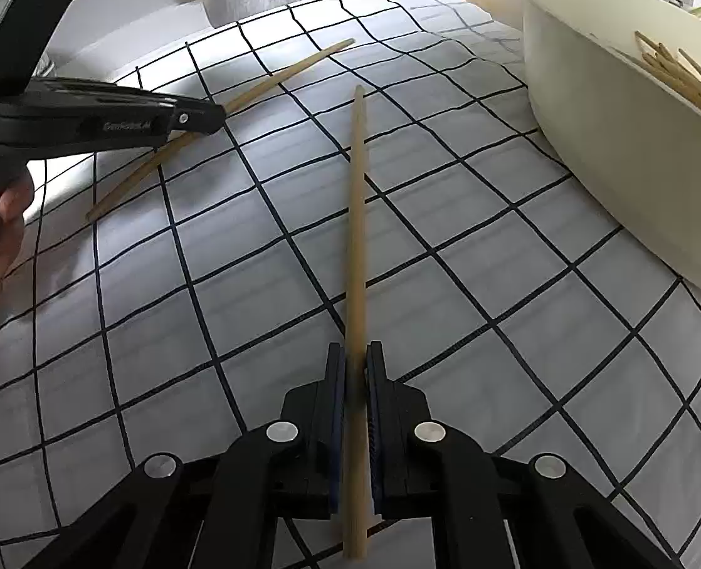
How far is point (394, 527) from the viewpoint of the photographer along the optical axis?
10.0 centimetres

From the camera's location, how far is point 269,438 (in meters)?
0.08

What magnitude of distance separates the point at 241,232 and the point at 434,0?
1.026ft

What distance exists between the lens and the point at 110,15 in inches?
11.02

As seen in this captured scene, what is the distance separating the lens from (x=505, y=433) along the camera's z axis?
112 mm

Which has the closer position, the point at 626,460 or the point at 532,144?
the point at 626,460

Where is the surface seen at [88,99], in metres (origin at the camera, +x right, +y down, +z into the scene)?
(-0.098, -0.067, 0.106)

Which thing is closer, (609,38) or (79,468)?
(79,468)

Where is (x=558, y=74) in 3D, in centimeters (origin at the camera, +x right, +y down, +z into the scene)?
(9.3, -9.3, 13.5)

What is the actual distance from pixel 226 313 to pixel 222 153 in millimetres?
105

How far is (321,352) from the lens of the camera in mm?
136

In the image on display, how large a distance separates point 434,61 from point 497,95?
5.8 centimetres

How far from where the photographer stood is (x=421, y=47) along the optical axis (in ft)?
0.84

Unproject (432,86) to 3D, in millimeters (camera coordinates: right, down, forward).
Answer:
(53, -127, 220)

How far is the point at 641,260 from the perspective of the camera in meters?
0.14

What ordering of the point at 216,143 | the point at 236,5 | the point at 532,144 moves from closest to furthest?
the point at 532,144
the point at 216,143
the point at 236,5

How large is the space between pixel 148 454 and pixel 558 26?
0.765ft

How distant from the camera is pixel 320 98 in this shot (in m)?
0.22

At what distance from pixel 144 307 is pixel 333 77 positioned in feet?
0.63

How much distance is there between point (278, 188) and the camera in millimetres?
182

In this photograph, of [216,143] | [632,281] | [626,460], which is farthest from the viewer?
[216,143]

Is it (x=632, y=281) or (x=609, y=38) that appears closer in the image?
(x=632, y=281)

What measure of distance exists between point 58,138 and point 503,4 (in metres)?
0.38
